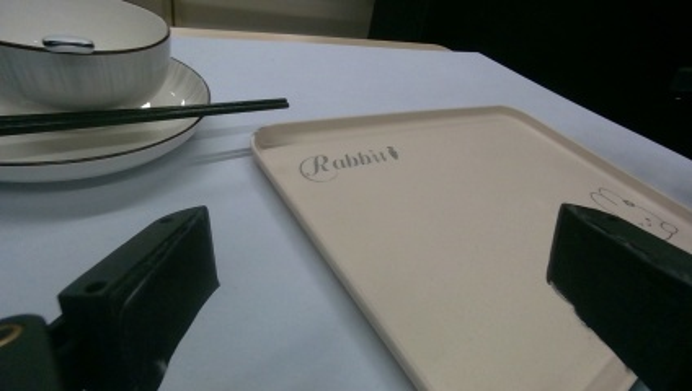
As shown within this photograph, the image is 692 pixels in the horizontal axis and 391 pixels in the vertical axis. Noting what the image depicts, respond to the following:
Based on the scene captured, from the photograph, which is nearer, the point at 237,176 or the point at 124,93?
the point at 124,93

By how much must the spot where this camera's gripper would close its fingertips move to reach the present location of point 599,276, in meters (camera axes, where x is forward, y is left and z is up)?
(-0.038, -0.045, -0.010)

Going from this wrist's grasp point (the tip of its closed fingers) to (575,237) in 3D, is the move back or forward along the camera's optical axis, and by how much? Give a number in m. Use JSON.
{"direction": "back", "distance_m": 0.032}

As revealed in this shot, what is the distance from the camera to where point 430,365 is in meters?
0.169

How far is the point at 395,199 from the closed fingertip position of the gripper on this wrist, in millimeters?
154

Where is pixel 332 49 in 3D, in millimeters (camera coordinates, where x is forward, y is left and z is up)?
(508, 20, 210)

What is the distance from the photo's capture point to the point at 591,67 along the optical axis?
3.012 feet

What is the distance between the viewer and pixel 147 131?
24.6 cm

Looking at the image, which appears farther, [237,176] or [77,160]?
[237,176]

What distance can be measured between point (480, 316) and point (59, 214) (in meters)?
0.236

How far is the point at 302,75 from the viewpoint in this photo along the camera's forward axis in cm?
40.9

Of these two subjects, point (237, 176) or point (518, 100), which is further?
point (518, 100)

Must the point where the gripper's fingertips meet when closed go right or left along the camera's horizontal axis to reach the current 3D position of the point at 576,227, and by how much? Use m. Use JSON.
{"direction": "right", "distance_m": 0.044}

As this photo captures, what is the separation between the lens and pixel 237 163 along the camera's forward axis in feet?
0.840

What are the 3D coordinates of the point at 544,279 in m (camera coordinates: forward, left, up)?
(0.237, -0.133, -0.056)

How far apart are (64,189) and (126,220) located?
43 mm

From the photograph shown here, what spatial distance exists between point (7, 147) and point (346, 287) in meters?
0.215

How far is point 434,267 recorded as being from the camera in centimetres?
22.1

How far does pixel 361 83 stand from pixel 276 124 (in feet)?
0.608

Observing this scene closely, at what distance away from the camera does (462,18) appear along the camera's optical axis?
1.236 m

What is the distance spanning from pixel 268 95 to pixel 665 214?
41.7 cm

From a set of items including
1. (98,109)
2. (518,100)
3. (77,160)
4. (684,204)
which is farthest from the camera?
(518,100)

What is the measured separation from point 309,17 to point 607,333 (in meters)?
1.893

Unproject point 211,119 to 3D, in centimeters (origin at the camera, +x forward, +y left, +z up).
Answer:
(29.2, 11.1, 6.3)

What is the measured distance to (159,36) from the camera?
238mm

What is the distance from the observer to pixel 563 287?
86mm

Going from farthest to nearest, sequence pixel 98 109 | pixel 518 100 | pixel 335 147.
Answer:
1. pixel 518 100
2. pixel 335 147
3. pixel 98 109
